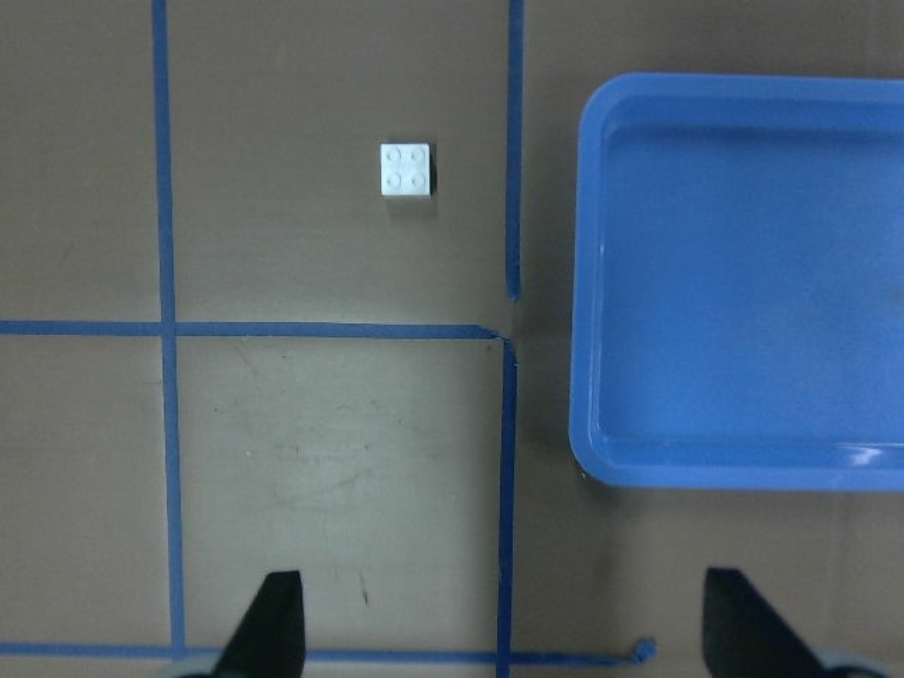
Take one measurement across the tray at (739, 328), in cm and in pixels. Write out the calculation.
Actual span: about 26.8 cm
Opposite edges: (736, 488), (743, 77)
Span in the image = sqrt((743 - 736)^2 + (488 - 77)^2) = 411 px
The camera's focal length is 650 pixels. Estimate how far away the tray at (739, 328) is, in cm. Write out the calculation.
Distance = focal length * actual span / span in the image = 650 * 26.8 / 411 = 42.4 cm
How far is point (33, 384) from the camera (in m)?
0.47
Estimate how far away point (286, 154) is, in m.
0.45
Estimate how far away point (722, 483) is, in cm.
44.1
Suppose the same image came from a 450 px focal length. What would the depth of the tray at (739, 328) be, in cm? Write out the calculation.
Distance = focal length * actual span / span in the image = 450 * 26.8 / 411 = 29.3 cm
